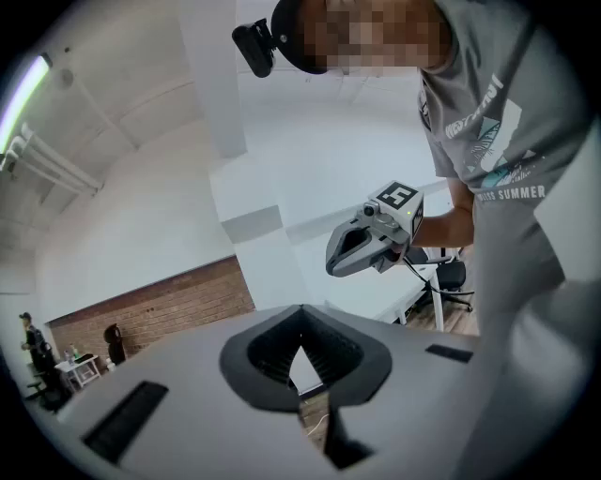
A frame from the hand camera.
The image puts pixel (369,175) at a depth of 1474mm.
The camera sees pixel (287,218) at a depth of 1193mm.
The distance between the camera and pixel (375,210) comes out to 206mm.
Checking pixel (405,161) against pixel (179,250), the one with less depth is pixel (179,250).
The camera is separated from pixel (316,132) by 1417mm.
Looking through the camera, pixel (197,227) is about 1005mm away.
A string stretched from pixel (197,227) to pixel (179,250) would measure 244mm.
